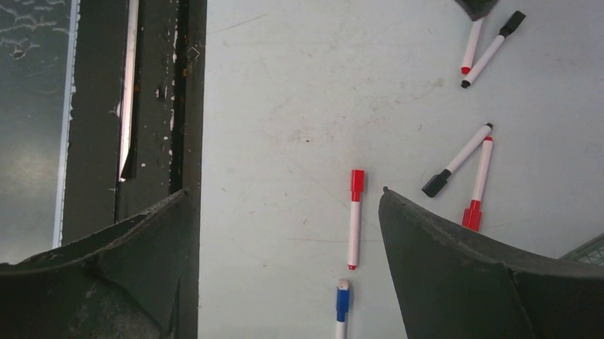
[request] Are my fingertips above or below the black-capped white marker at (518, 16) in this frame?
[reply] below
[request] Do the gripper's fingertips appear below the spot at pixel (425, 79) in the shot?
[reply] yep
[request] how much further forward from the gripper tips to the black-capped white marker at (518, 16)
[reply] 26.6 cm
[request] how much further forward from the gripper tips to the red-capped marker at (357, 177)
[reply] 11.9 cm
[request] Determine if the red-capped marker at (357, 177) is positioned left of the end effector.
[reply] nope
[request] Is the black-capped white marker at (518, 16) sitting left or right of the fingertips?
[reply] right
